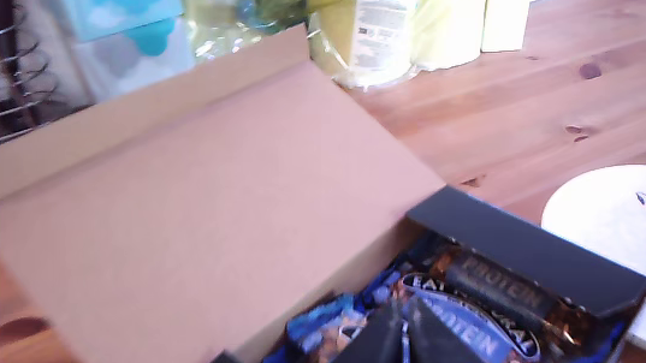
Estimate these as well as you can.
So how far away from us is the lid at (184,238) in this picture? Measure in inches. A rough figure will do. The depth is 11 inches.
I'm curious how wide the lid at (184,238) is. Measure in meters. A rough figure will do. I'd put it at 0.15 meters.
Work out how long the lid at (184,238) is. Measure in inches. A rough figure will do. About 9 inches.
